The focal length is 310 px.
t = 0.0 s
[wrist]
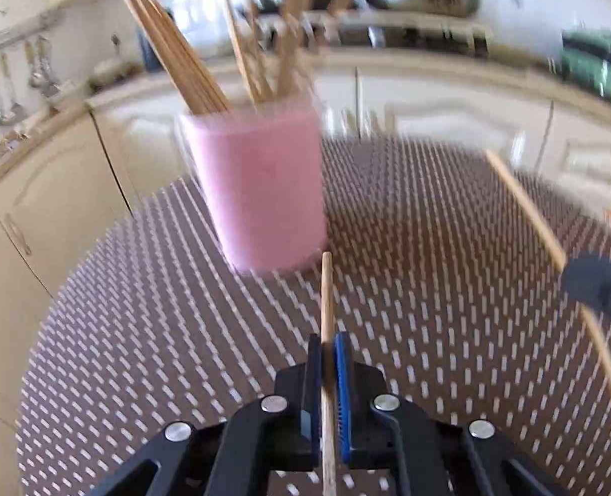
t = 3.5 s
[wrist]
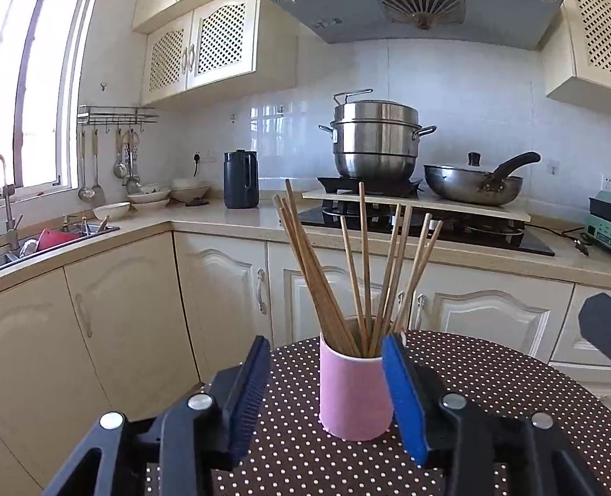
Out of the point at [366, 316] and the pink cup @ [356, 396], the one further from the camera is the point at [366, 316].
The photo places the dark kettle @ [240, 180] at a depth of 46.1 in.
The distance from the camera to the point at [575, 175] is 33.6 in.
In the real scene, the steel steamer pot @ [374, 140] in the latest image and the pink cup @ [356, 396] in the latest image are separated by 30.3 in, point to point.
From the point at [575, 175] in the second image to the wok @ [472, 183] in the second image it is 25.8 in.
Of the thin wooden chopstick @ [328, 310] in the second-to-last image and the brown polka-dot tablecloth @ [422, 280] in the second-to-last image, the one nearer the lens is the thin wooden chopstick.
